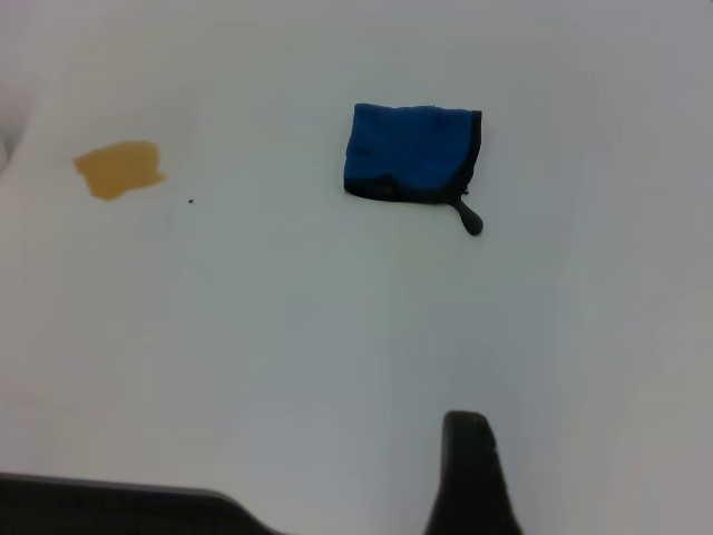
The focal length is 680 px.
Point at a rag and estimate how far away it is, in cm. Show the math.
Location: (412, 153)
Opposite edges: (346, 159), (472, 172)
Size in the image = √((472 − 346)² + (172 − 159)²) = 127 px
True size ≈ 11.2 cm
Distance = focal length × true size ÷ size in the image = 680 × 11.2 ÷ 127 = 60.0 cm
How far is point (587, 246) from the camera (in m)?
0.567
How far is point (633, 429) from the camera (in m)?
0.484
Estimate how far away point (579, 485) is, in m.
0.464
